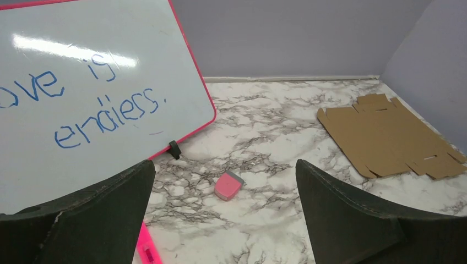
<question>Wider than 8 cm? I mean the pink eraser at pixel column 229, row 183. True or false?</question>
<answer>false</answer>
<question>The pink marker at pixel column 146, row 249 or the pink eraser at pixel column 229, row 183, which one's closer? Use a full sentence.</question>
<answer>Of the pink marker at pixel column 146, row 249 and the pink eraser at pixel column 229, row 183, the one nearer the lens is the pink marker.</answer>
